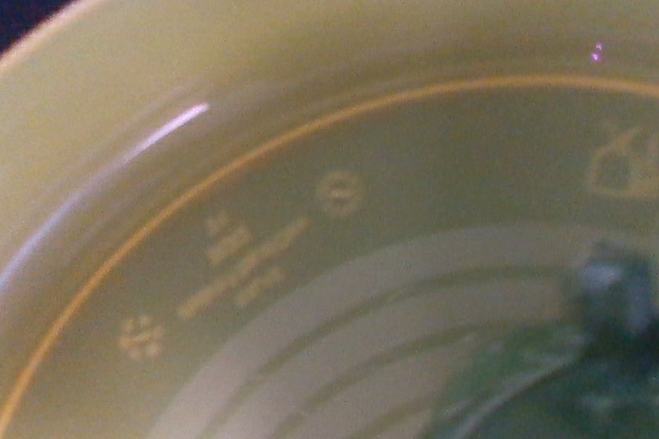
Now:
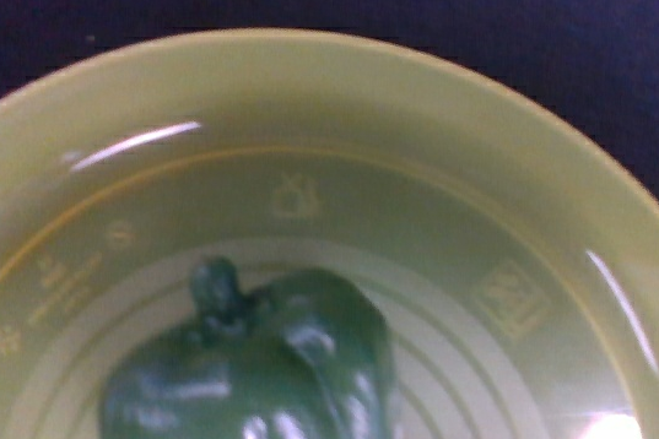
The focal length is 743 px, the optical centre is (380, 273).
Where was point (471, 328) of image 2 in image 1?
out of view
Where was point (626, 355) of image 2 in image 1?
out of view
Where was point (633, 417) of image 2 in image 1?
out of view
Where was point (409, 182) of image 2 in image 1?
out of view
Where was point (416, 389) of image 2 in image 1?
out of view
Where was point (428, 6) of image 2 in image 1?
out of view
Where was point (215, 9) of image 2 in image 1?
out of view
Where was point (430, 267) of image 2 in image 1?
out of view
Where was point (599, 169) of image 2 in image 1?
out of view
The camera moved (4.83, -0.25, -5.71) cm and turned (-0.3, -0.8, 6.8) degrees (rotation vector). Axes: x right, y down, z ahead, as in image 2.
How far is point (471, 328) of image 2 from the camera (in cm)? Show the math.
Same point in image 1: out of view, so can't triangulate
Depth ≈ 15.1 cm
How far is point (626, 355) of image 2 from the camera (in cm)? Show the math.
Same point in image 1: out of view, so can't triangulate
Depth ≈ 14.8 cm
